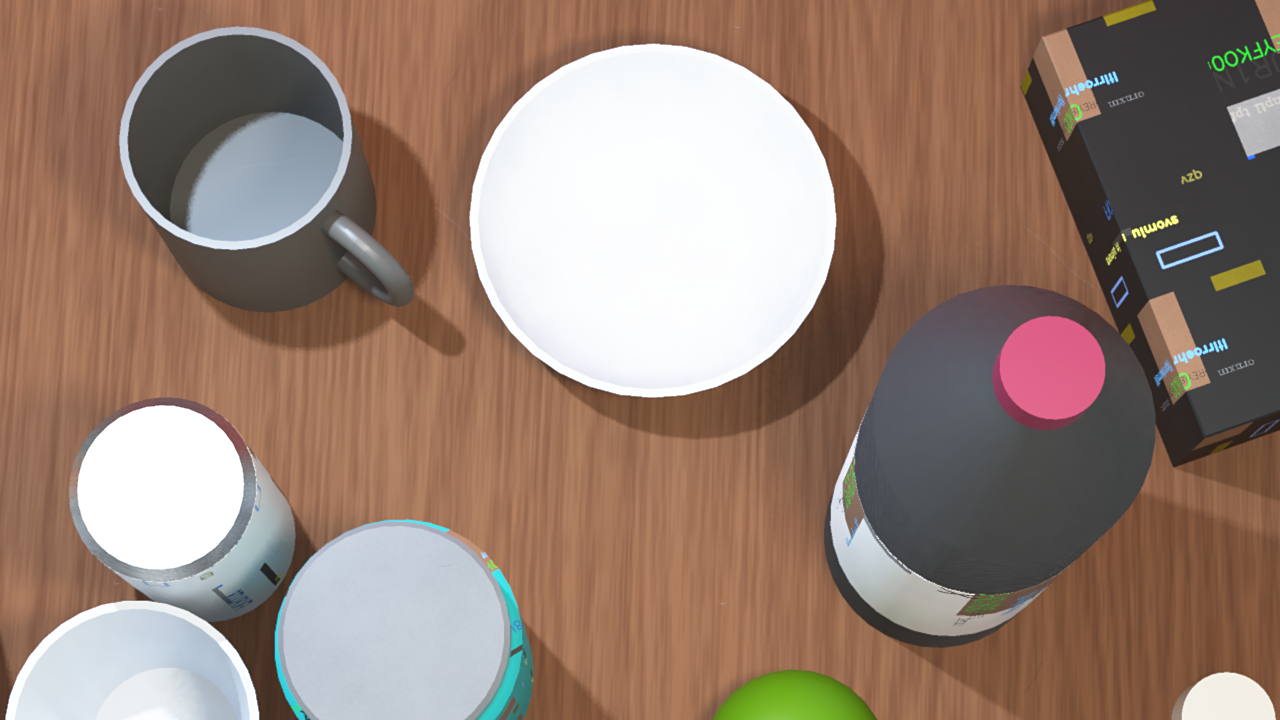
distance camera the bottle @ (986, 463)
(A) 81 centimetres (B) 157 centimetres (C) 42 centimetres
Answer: A
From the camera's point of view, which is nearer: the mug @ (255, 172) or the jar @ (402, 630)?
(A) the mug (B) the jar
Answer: B
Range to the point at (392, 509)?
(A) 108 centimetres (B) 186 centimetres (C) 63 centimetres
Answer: A
